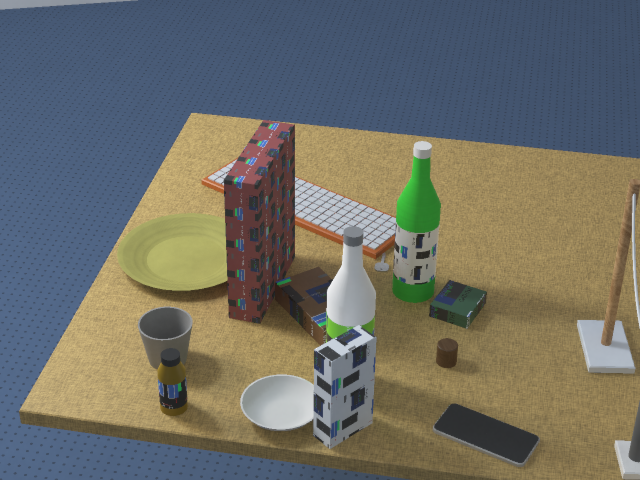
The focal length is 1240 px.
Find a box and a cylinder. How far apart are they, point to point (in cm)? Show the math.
Box: at (260, 220), depth ≈ 205.3 cm
Cylinder: at (447, 353), depth ≈ 204.9 cm
Gap in the image plane ≈ 37.9 cm
Depth gap = 205.3 - 204.9 = 0.4 cm
Straight-line distance = sqrt(gap in the image plane^2 + depth gap^2) = sqrt(37.9^2 + 0.4^2) = 37.9 cm
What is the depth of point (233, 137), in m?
2.703
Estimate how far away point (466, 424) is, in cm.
194.4
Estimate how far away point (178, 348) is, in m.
2.026
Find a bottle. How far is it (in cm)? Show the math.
Pixel: (172, 383)
Opposite edges: (158, 382), (185, 381)
Size in pixels = sqrt((185 - 158)^2 + (382 - 381)^2) = 27 px
Actual size ≈ 4.2 cm
Distance from the camera = focal length * actual size / size in pixels = 1240 * 4.2 / 27 = 192.9 cm
